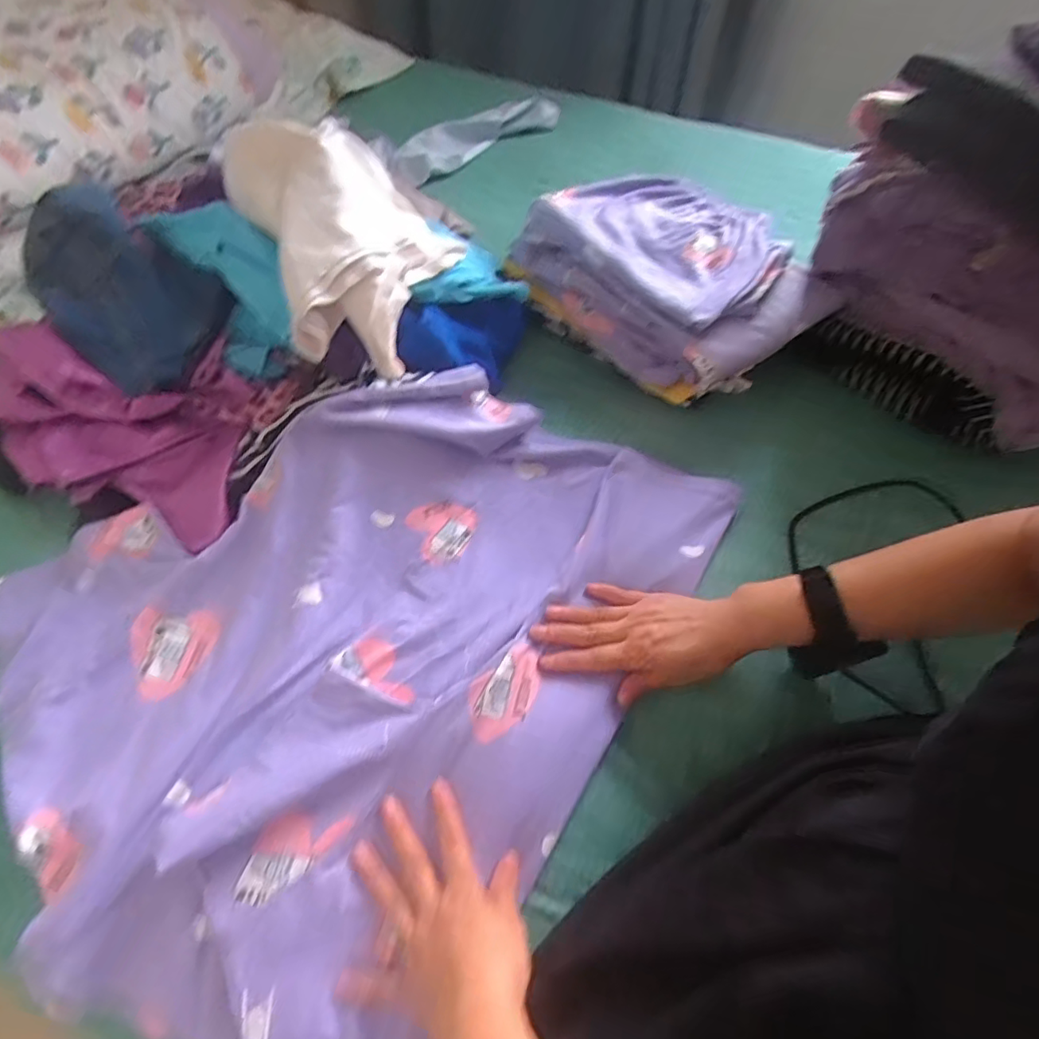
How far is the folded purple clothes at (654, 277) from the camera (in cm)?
70.6
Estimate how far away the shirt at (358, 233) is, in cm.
61.6
